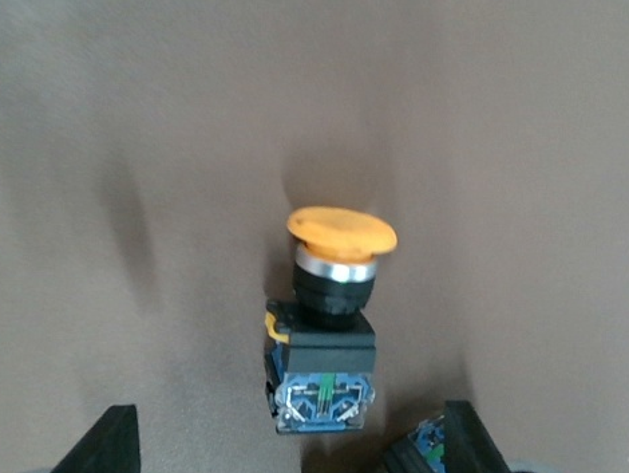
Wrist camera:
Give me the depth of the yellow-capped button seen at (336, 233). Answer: 174 millimeters
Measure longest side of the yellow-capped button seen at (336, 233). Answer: 37 millimeters
